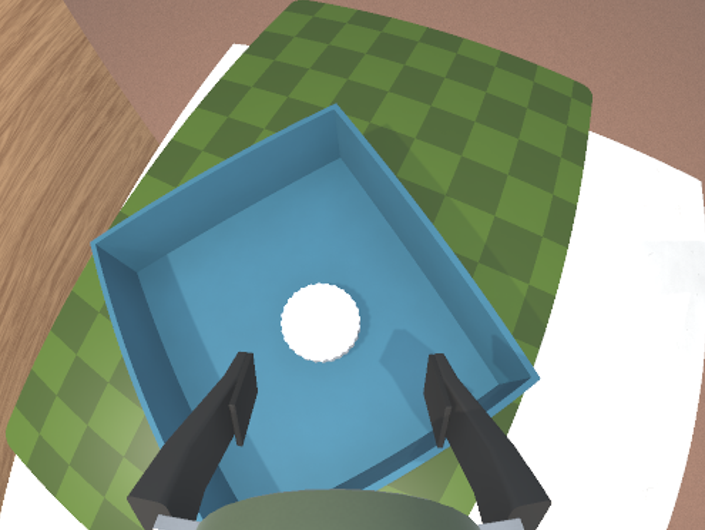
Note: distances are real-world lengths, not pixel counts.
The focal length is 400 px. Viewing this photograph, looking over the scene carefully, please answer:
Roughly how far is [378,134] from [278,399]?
0.231 m

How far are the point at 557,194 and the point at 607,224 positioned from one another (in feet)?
0.175

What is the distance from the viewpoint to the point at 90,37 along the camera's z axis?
6.180ft

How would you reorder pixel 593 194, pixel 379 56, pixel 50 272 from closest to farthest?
1. pixel 593 194
2. pixel 379 56
3. pixel 50 272

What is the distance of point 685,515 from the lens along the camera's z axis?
89.5 centimetres

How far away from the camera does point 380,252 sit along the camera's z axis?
0.296 m

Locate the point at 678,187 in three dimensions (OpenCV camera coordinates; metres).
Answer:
(0.332, -0.072, 0.308)

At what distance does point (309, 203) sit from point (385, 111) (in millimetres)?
115

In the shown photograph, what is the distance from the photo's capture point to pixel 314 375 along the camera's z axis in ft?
0.880

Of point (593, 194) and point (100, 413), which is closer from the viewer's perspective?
point (100, 413)

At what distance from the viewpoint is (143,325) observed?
0.854 feet

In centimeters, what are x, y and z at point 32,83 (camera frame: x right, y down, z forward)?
(-46.1, -25.5, 40.4)

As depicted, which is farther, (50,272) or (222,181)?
(50,272)

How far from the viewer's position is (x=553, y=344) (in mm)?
269

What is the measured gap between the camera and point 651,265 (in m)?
0.284

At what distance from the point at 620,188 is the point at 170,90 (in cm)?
186.6

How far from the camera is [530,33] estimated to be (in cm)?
165.7
